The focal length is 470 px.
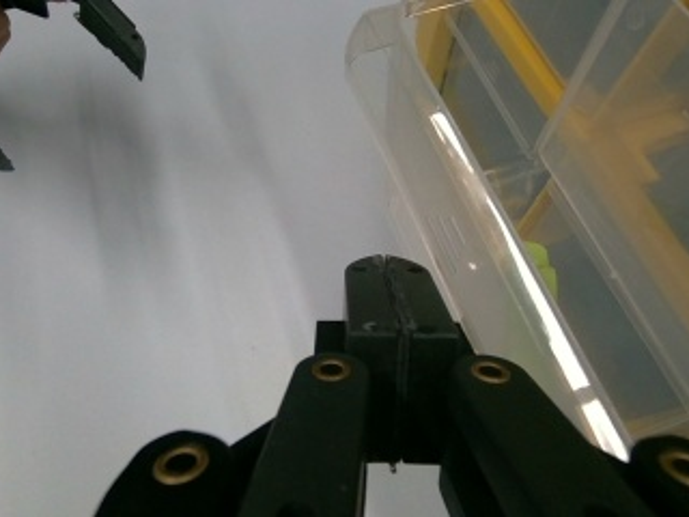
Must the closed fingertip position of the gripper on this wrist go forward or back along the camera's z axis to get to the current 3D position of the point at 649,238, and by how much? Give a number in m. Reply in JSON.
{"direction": "forward", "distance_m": 0.063}

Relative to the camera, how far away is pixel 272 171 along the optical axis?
331 mm

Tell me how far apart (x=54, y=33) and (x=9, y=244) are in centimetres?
19.9

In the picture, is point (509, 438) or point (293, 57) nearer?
point (509, 438)

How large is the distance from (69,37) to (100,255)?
210 mm

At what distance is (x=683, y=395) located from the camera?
173 millimetres

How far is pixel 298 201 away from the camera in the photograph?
1.052 feet

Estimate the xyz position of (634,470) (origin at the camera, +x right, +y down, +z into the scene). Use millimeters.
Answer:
(37, 27, 60)

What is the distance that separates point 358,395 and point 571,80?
17.6 centimetres

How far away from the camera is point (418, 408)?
0.274ft

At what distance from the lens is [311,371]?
7.6cm

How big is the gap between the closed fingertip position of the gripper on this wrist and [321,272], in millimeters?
187

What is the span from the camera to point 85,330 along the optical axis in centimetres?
27.5

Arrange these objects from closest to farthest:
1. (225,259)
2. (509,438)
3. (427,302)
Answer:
(509,438)
(427,302)
(225,259)

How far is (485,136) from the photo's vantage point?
0.271 meters

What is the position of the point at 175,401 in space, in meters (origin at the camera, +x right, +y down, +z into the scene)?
(-0.095, 0.080, 0.260)

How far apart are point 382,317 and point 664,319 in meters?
0.142

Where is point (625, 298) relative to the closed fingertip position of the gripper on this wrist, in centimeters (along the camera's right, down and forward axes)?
(10.5, 0.9, 7.5)

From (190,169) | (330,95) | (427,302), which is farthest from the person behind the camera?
(330,95)

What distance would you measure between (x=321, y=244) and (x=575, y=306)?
0.153 metres

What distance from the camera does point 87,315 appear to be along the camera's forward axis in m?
0.279

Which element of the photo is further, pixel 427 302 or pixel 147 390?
pixel 147 390

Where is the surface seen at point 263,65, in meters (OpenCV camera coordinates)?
(-0.065, -0.155, 0.374)

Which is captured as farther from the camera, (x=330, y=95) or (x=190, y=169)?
(x=330, y=95)

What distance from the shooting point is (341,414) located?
0.215 ft

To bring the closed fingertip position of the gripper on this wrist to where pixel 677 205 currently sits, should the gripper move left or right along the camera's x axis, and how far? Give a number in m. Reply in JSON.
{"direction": "right", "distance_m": 0.110}

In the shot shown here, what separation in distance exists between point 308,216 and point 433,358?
0.241 m
